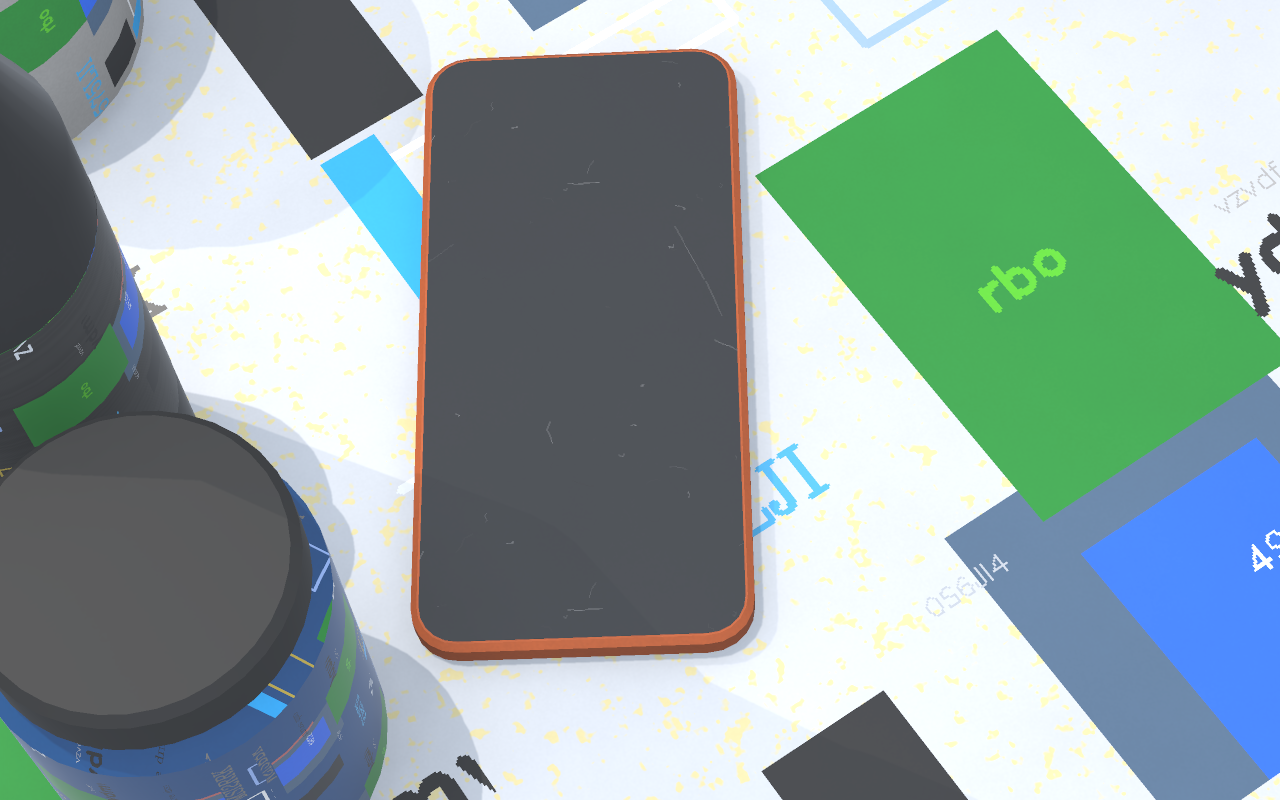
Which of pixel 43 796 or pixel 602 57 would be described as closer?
pixel 43 796

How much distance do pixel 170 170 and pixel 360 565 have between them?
121mm

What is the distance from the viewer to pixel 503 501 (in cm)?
60.8

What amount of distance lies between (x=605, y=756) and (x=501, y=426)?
82mm

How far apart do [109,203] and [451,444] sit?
115mm

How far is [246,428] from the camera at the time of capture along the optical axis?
0.63m

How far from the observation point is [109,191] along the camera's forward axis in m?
0.66

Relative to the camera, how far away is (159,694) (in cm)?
49.1

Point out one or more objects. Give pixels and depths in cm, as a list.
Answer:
- phone (582, 360): 62.3 cm

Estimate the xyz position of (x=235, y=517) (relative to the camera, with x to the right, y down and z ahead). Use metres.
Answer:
(-0.077, 0.022, 0.506)

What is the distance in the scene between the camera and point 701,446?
2.006ft

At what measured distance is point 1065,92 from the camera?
0.66 metres

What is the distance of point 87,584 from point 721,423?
0.552 feet

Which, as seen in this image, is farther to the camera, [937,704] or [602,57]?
[602,57]

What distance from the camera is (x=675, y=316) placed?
62.7cm

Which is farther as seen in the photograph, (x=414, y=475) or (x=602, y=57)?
(x=602, y=57)

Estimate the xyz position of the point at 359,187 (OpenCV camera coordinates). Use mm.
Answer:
(-69, -52, 659)

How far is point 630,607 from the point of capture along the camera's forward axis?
0.59 metres
